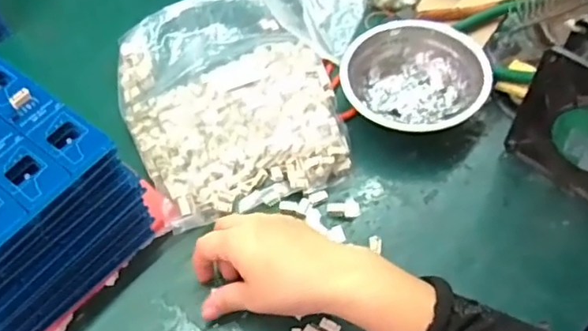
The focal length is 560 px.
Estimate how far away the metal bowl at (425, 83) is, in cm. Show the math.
Edges: (339, 75), (493, 75)
True size ≈ 14.3 cm
Size in pixels = 493 - 339 = 154 px
Depth = focal length * true size / size in pixels = 560 * 14.3 / 154 = 52.0 cm
